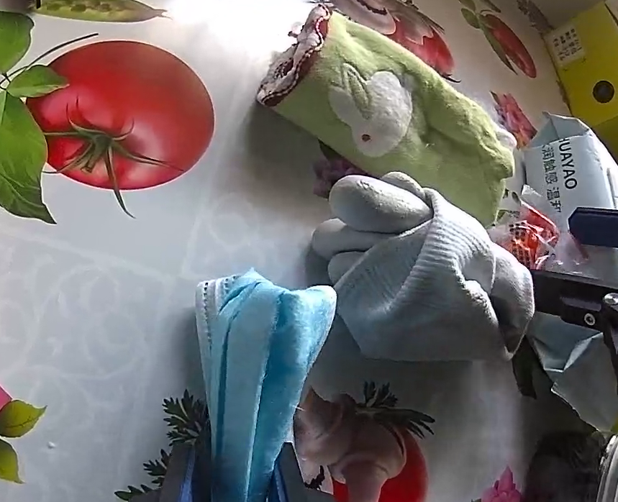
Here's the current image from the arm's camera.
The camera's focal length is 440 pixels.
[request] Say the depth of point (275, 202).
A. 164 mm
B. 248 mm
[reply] A.
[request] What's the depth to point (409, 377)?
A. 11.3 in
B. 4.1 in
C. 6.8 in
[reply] C.
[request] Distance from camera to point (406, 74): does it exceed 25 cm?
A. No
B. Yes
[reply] A.
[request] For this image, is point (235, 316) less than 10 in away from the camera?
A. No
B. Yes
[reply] B.
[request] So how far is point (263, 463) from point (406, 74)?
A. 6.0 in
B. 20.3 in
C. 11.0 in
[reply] A.
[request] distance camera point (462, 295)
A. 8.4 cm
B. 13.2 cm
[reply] B.
